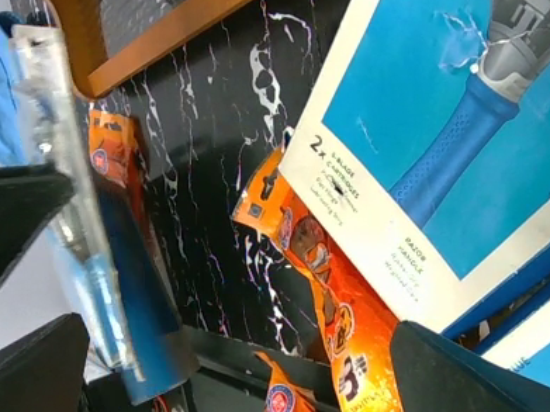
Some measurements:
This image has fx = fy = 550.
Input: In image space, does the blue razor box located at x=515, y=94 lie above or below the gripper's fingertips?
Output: above
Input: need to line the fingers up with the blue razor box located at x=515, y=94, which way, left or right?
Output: right
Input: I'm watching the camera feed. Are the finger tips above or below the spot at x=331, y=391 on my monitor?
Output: above
